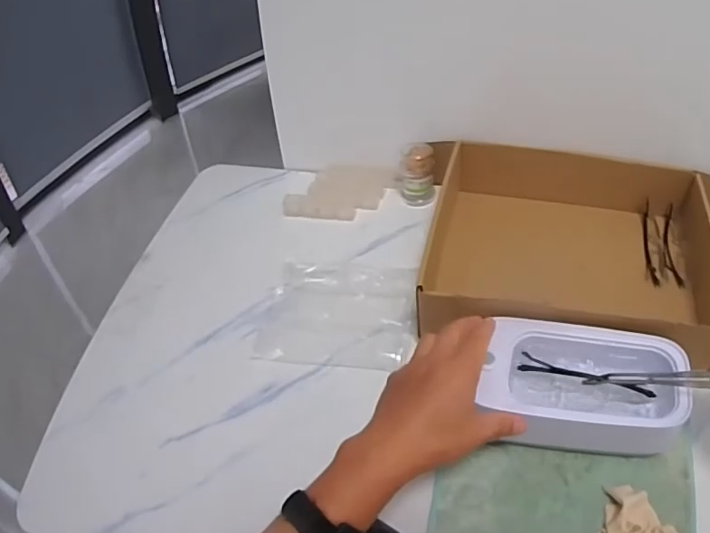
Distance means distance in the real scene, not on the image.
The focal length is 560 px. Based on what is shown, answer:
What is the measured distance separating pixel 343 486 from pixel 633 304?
40.0 cm

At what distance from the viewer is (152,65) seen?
2.470 m

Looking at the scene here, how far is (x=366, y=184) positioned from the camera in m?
0.780

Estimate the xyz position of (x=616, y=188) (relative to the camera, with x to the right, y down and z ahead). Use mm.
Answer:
(339, -105, 668)

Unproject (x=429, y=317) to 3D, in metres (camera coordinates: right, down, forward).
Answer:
(0.074, 0.051, 0.550)

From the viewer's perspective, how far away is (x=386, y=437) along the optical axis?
1.300 feet

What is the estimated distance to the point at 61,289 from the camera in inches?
73.94

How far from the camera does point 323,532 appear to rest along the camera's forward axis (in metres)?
0.356

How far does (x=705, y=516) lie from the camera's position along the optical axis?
40.2 cm

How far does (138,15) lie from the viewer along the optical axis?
2236 millimetres

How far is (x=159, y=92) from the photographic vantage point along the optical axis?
2553 millimetres

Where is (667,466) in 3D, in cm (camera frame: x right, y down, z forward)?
(28.4, 19.5, 44.2)

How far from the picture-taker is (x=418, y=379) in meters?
0.425
